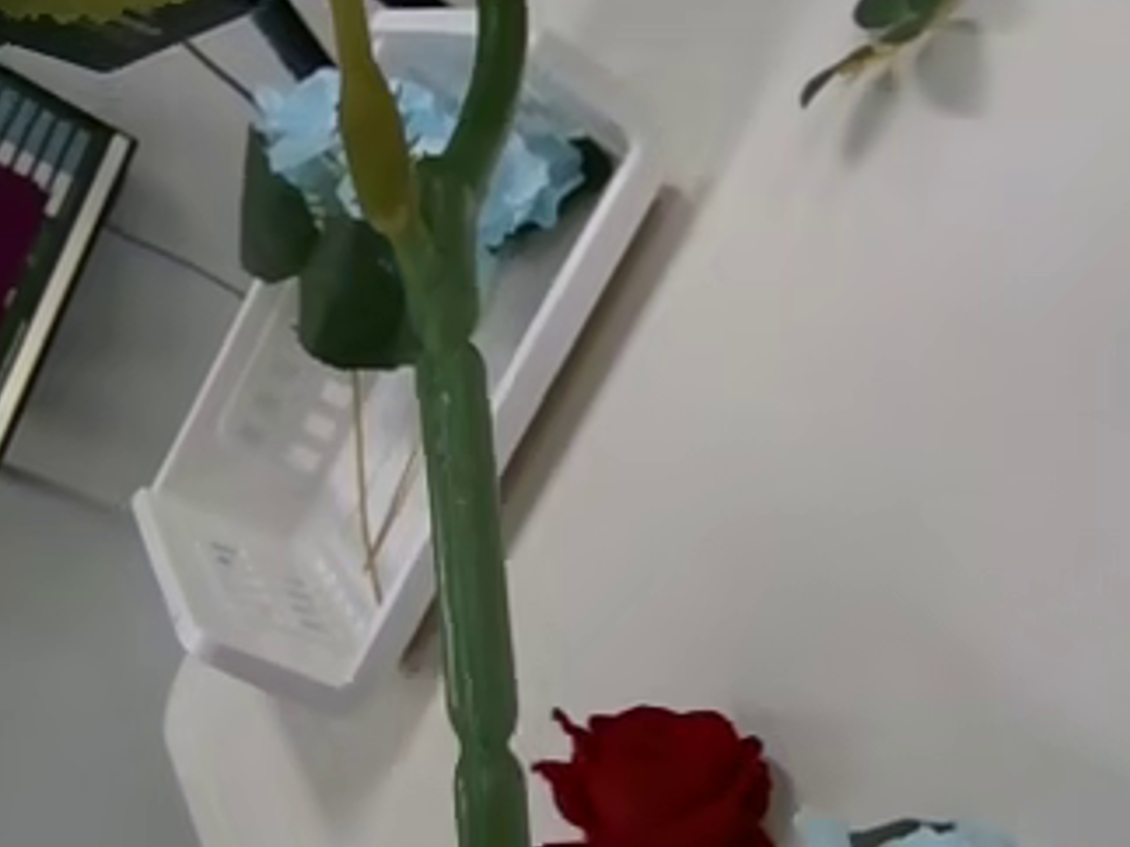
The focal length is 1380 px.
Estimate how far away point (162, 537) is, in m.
0.863
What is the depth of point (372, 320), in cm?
75.4
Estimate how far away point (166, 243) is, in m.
2.404
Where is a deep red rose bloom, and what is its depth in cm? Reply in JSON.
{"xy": [687, 820], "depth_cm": 47.2}
